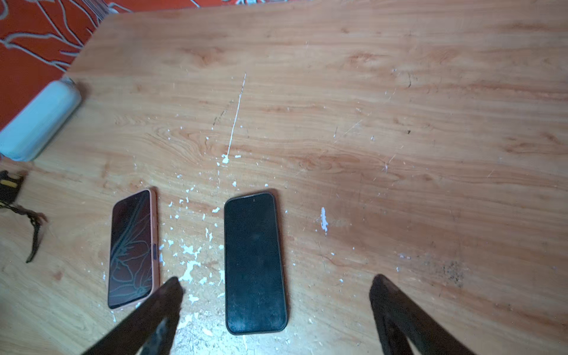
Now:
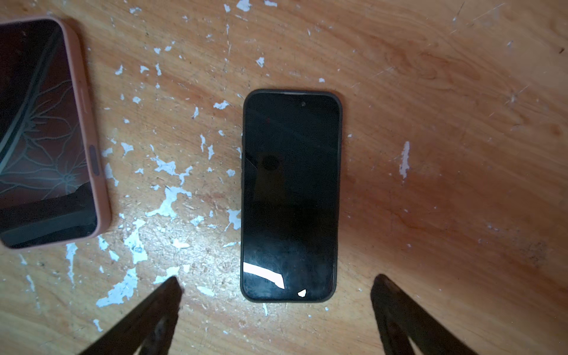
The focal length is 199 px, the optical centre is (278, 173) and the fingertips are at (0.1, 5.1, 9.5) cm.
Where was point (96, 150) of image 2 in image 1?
[156, 246]
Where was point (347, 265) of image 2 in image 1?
[298, 302]
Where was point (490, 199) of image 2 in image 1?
[394, 235]
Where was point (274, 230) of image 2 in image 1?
[244, 279]
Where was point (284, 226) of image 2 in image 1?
[250, 275]
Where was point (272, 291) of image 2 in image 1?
[246, 325]
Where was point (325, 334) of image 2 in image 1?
out of view
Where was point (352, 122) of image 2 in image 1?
[286, 203]
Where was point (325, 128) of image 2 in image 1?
[267, 210]
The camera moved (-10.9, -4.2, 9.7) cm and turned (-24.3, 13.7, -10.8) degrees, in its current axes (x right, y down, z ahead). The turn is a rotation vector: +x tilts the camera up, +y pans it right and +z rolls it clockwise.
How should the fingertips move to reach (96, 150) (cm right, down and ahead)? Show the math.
In image 1: (156, 246)
Lens distortion: small, but non-square pixels can throw off triangulation
Estimated depth: about 15.1 cm
Right of the camera = (x - centre x) * depth / focal length = (96 - 278) * 15.1 / 199 = -13.8 cm
Down from the camera = (y - centre y) * depth / focal length = (150 - 173) * 15.1 / 199 = -1.7 cm
From the fingertips = (right, down, depth) - fingertips = (-13.8, -1.7, 15.1) - (0.1, 5.1, 9.5) = (-13.9, -6.8, 5.6) cm
If I closed now, would that point be between the fingertips? no
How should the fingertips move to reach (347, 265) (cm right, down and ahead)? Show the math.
In image 1: (298, 302)
Lens distortion: small
With the camera's turn undone = (298, 302) rotated by (24.3, -13.7, 10.8) degrees = (236, 201)
Parallax in x = 236 - 347 = -111 px
Pixels from centre = 236 - 278 = -42 px
Depth = (focal length * move right - pixels from centre * move ahead) / parallax = (199 * (-10.9) - (-42) * 9.7) / (-111) = (-2169.1 - (-407.4)) / (-111) = -1761.7 / (-111) = 15.9 cm
Right of the camera: about 5.6 cm
Down from the camera: about 6.9 cm
From the fingertips = (right, down, depth) - fingertips = (5.6, 6.9, 15.9) - (0.1, 5.1, 9.5) = (5.5, 1.8, 6.4) cm
If I closed now, would that point be between the fingertips? no
